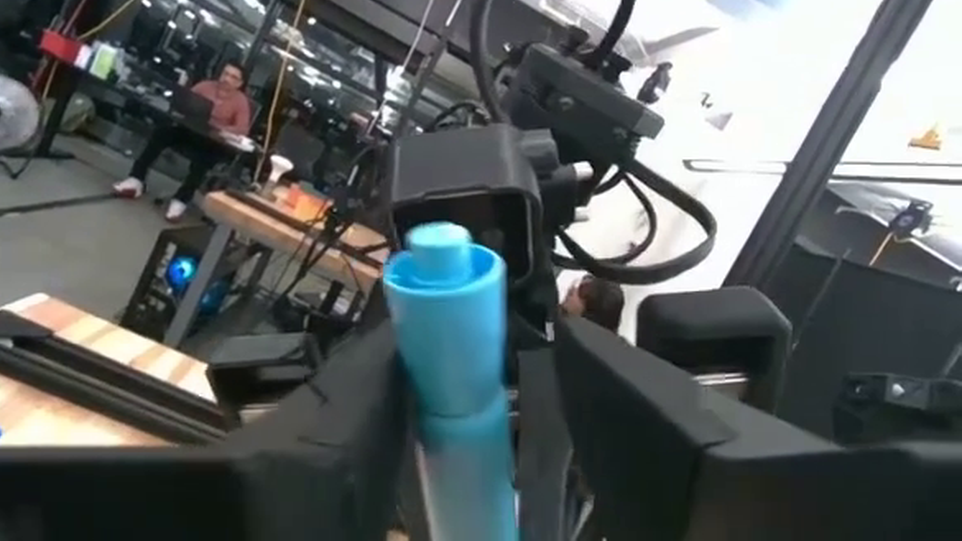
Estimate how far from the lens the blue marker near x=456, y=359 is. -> Roughly 0.081 m from the viewpoint.
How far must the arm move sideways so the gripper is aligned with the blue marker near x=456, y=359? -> About 0.007 m to the left, I think.
